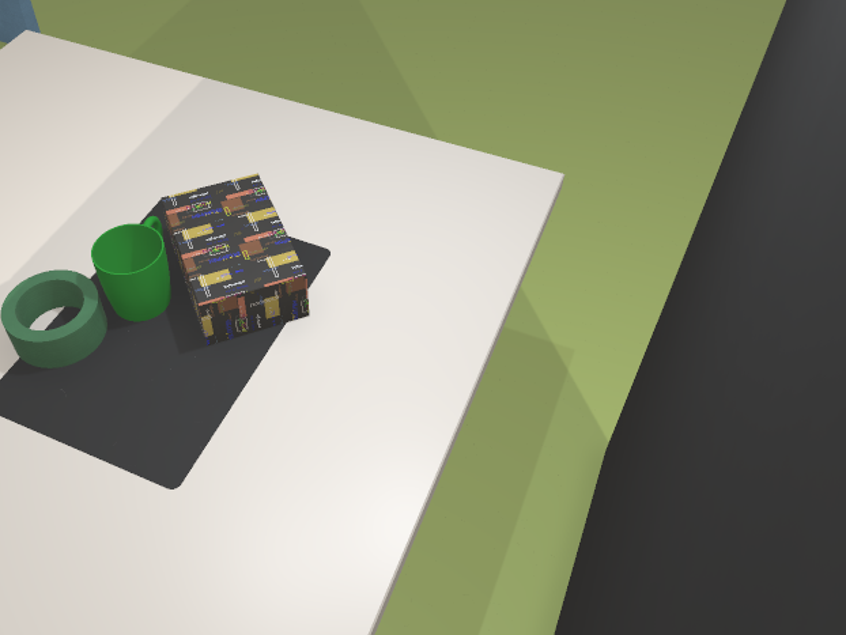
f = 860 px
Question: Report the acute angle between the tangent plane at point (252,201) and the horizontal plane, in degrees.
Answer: 0

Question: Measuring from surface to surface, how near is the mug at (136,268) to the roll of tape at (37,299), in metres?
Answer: 0.007

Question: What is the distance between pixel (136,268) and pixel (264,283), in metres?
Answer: 0.189

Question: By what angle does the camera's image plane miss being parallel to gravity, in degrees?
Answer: 50

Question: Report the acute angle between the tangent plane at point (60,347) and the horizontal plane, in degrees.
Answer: 90

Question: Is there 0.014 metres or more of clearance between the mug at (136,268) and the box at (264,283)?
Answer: No.

